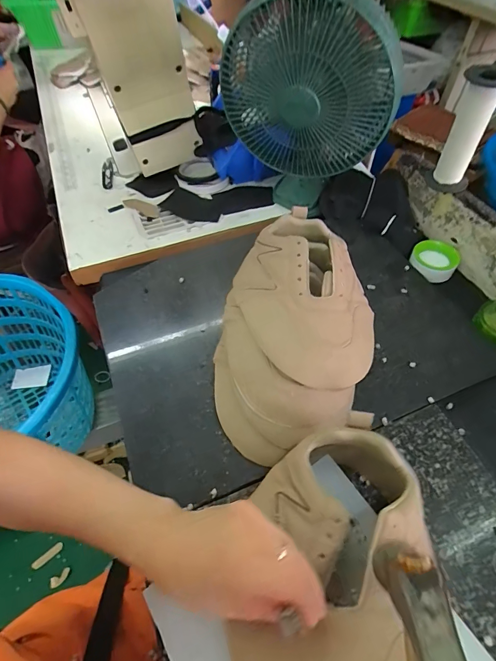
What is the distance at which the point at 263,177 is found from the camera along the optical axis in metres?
0.706

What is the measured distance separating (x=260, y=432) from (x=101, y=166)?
659mm

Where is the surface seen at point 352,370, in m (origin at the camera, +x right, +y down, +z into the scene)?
(0.105, 0.040, 0.365)

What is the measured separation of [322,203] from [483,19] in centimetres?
130.4

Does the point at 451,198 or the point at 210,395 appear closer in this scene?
the point at 210,395

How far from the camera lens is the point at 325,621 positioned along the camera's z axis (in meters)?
0.264

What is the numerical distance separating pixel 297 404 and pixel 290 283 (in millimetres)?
128

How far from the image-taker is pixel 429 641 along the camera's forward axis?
135 mm

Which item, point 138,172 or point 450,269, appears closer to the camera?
point 450,269

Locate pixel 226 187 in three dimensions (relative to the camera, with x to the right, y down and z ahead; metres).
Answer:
(-0.042, -0.277, 0.698)

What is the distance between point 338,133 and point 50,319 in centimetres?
75.9

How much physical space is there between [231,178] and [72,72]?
2.188 ft

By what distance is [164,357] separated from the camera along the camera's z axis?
1.689 ft

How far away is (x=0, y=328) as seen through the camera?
91.4 centimetres

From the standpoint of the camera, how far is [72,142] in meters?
0.841

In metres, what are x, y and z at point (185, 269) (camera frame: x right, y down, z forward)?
(-0.095, -0.095, 0.556)

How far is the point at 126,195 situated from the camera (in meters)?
0.705

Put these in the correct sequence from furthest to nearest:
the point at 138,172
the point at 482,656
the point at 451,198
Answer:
the point at 138,172, the point at 451,198, the point at 482,656

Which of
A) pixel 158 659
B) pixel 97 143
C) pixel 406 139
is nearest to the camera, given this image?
pixel 158 659

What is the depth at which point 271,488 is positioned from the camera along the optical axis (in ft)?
1.057

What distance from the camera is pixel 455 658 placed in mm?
128

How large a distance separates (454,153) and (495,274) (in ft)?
0.577

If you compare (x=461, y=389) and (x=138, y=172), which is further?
(x=138, y=172)
